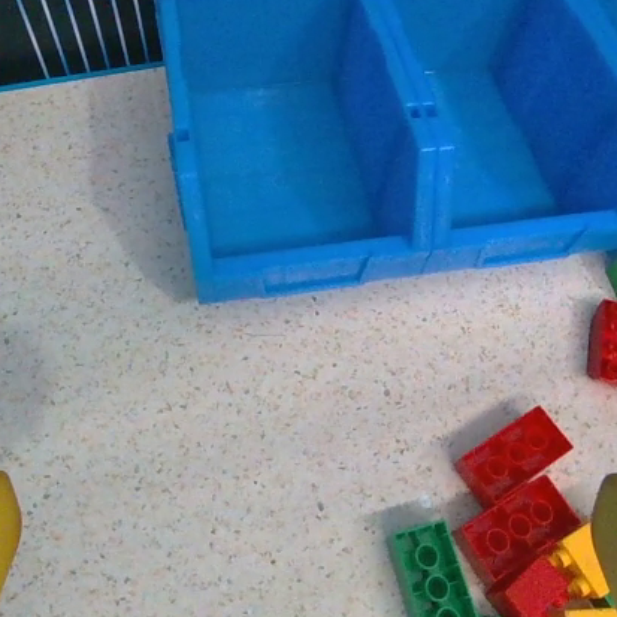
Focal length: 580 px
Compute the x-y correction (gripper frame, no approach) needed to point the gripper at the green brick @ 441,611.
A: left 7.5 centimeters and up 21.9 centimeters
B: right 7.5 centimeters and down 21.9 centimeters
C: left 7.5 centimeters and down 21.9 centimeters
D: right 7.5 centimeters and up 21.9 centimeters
B

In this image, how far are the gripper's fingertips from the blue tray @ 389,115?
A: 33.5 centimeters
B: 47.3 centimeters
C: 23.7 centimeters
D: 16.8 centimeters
A

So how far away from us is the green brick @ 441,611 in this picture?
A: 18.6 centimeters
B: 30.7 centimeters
B

